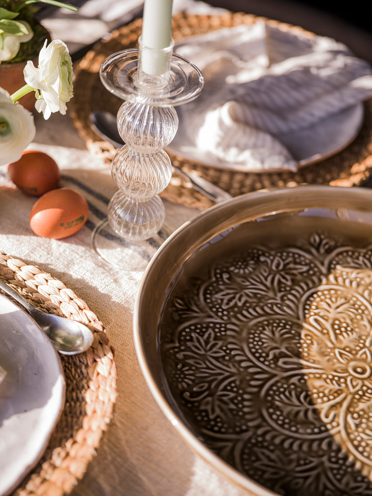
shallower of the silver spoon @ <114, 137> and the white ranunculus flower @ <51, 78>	the white ranunculus flower
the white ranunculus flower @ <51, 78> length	6.5 cm
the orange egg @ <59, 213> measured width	4.7 cm
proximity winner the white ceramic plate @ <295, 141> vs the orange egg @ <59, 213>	the orange egg
